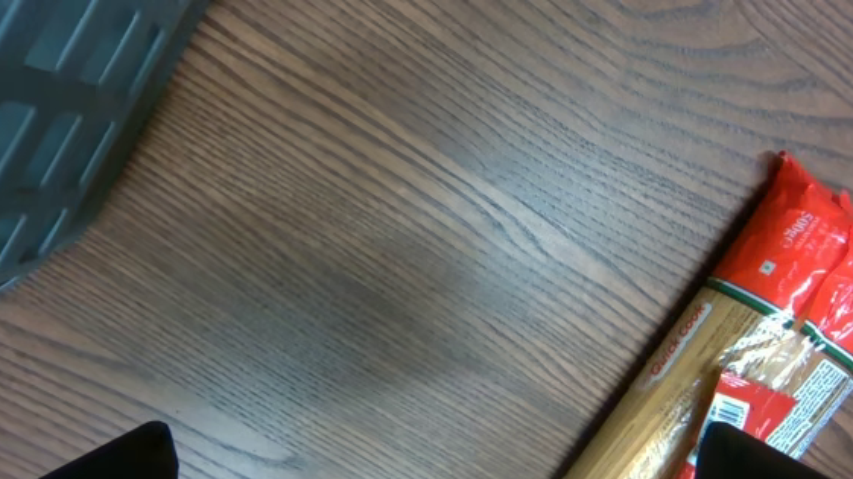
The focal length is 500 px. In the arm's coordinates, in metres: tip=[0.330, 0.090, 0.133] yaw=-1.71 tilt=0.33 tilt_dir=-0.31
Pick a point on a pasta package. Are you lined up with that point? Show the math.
Pasta package: at (797, 310)
Spot straight below the gripper: (410, 305)
Error right in the picture ≈ 0.165 m
Error up in the picture ≈ 0.005 m
Picture right, in the arm's axes = (cos(yaw), sin(yaw)) = (cos(-1.71), sin(-1.71)) = (-0.139, -0.990)
Picture up, in the arm's axes = (-sin(yaw), cos(yaw)) = (0.990, -0.139)
Move = error right * picture right + error up * picture up = 0.165 * (-0.139, -0.990) + 0.005 * (0.990, -0.139) = (-0.018, -0.164) m
Target = tip + move = (0.330, 0.090) + (-0.018, -0.164) = (0.312, -0.074) m
Distance to move = sqrt((-0.018)^2 + (-0.164)^2) = 0.165 m
Lined up (within 0.02 m)? 0.165 >= 0.02, so no
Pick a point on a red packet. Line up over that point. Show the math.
Red packet: at (753, 408)
Spot straight below the gripper: (410, 305)
Error right in the picture ≈ 0.144 m
Error up in the picture ≈ -0.036 m
Picture right, in the arm's axes = (cos(yaw), sin(yaw)) = (cos(-1.71), sin(-1.71)) = (-0.139, -0.990)
Picture up, in the arm's axes = (-sin(yaw), cos(yaw)) = (0.990, -0.139)
Move = error right * picture right + error up * picture up = 0.144 * (-0.139, -0.990) + (-0.036) * (0.990, -0.139) = (-0.056, -0.138) m
Target = tip + move = (0.330, 0.090) + (-0.056, -0.138) = (0.274, -0.048) m
Distance to move = sqrt((-0.056)^2 + (-0.138)^2) = 0.149 m
Lined up before moving (within 0.02 m)? 0.149 >= 0.02, so no
